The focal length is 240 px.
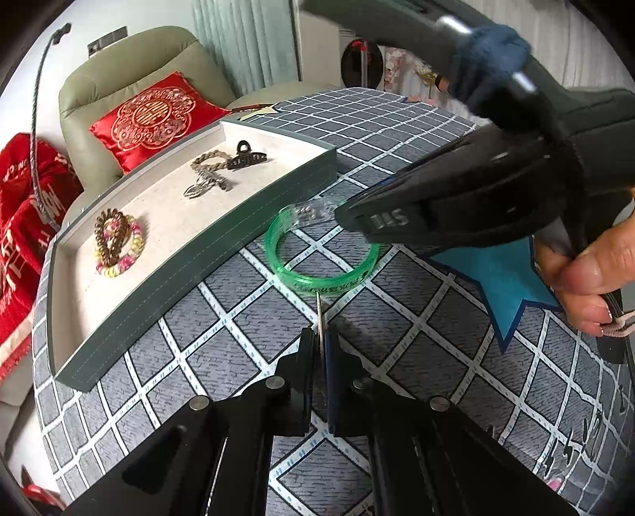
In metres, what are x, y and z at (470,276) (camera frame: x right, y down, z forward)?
(0.104, 0.003, 0.148)

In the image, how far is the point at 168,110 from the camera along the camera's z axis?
0.56 m

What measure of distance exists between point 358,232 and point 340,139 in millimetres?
167

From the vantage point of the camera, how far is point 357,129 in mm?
294

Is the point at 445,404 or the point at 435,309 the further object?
the point at 435,309

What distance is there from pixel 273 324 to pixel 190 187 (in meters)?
0.18

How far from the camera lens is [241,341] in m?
0.13

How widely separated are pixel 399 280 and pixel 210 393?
0.430 feet

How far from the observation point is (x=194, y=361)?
0.12 metres

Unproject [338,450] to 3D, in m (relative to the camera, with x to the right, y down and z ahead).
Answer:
(0.009, 0.086, 0.094)

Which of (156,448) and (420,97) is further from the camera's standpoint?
(420,97)

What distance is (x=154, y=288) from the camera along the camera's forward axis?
0.413 feet

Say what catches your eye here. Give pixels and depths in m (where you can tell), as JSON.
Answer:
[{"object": "thin beige hair clip", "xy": [318, 314], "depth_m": 0.136}, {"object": "bangle", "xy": [318, 282]}, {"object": "blue star", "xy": [504, 278], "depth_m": 0.144}, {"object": "tray", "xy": [199, 254], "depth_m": 0.143}]

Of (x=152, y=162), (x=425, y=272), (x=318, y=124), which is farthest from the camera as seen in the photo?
(x=318, y=124)

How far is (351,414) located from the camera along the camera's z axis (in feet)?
0.22

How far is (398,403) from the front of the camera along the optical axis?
2.54 inches

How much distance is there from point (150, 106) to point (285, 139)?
2.446 ft

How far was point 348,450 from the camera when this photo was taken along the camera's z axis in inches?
3.70
